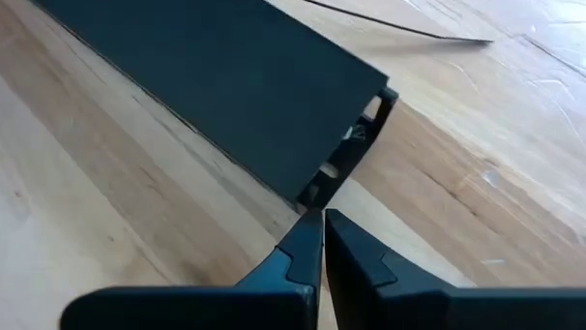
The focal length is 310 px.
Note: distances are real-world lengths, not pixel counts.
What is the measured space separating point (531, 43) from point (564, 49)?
0.01 m

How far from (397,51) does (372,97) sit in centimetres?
3.1

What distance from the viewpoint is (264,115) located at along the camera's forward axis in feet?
0.50

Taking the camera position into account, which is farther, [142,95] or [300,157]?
[142,95]

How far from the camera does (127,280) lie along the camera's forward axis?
0.14 m

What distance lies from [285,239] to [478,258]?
0.10 m

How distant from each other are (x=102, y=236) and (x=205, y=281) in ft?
0.18

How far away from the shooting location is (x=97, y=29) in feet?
0.57

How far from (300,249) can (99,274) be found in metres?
0.12

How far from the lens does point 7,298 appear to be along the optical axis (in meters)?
0.15

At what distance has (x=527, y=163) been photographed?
13.7 centimetres

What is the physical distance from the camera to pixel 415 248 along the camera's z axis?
0.437 ft

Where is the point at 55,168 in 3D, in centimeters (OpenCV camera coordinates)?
(-12.2, 0.2, 16.1)

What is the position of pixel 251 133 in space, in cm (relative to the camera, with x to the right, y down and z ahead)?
(-2.0, -1.5, 15.1)

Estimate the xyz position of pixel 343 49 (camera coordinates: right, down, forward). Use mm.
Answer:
(25, -57, 155)

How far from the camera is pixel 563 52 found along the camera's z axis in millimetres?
147

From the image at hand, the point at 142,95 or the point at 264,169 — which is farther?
the point at 142,95

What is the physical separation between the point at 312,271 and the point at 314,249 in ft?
0.03

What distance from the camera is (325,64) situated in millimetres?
155

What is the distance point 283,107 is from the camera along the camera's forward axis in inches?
5.98
